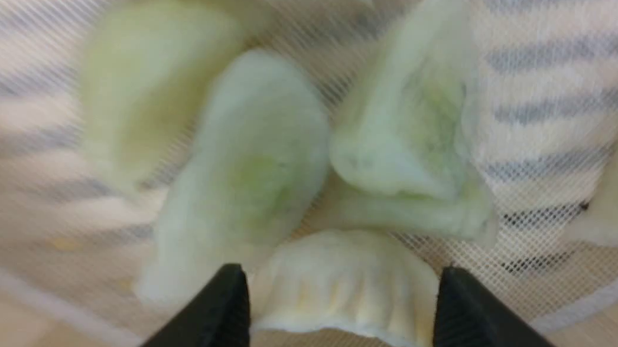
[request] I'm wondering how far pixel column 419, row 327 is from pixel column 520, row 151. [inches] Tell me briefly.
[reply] Best guess: 2.1 inches.
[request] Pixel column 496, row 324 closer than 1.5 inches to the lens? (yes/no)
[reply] no
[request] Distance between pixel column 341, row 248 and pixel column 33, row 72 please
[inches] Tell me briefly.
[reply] roughly 3.4 inches
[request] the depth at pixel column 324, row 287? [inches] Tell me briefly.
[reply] Close to 5.0 inches.
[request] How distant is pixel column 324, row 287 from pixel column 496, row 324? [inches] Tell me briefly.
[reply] Estimated: 1.9 inches.
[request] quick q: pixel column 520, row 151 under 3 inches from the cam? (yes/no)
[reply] no
